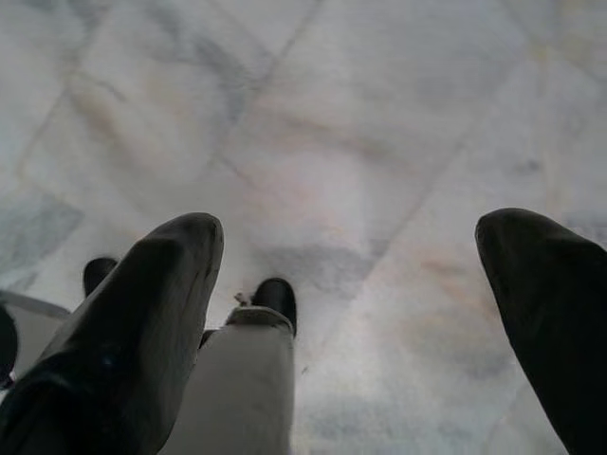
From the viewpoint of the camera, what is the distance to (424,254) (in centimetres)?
63.9

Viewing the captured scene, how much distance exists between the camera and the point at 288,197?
2.064 ft

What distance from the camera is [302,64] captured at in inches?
24.92

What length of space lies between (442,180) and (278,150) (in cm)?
27.7

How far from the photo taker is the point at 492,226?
0.095 m

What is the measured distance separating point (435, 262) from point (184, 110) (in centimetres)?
48.9

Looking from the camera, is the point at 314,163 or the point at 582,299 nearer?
the point at 582,299

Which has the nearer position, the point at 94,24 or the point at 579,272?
the point at 579,272

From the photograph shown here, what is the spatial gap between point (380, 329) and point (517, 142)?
1.268ft

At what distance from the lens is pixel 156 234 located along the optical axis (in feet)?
0.263

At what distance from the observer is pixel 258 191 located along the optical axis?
2.072 ft

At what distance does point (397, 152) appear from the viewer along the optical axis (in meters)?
0.640

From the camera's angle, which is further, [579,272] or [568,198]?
[568,198]

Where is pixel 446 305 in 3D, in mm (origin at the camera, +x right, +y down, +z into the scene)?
(237, 136, 639)

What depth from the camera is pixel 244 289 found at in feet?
2.124

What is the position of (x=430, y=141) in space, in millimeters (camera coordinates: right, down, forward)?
(210, -137, 638)

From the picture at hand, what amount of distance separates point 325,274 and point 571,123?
18.89 inches

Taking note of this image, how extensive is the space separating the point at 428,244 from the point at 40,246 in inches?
25.86

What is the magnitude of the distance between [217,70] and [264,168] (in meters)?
0.181

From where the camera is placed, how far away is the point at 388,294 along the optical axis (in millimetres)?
641

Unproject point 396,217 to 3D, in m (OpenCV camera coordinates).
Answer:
(0.155, -0.011, 0.640)
